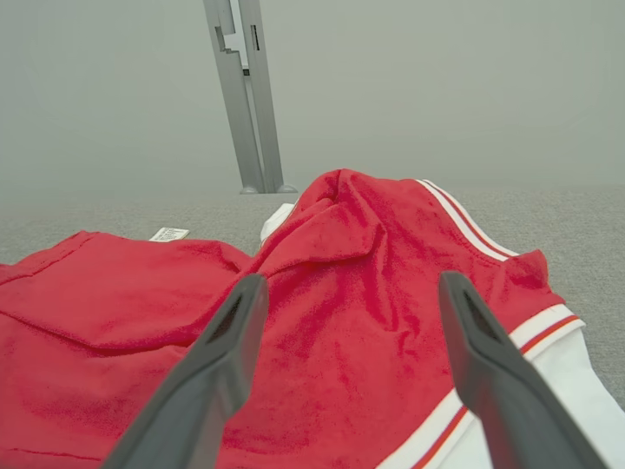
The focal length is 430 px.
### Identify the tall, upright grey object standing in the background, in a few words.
A metal support post

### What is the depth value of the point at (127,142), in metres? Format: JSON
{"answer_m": 0.775}

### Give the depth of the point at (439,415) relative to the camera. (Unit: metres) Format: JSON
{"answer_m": 0.202}

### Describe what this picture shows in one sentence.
A crumpled red garment with white striped trim lies on a grey surface in front of two dark gripper fingers, with a metal post and a pale wall behind.

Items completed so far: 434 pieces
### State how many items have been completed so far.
434 pieces

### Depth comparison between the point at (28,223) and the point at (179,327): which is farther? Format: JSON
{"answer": "point at (28,223)"}

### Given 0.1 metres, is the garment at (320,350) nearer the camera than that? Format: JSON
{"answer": false}

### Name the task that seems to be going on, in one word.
Folding

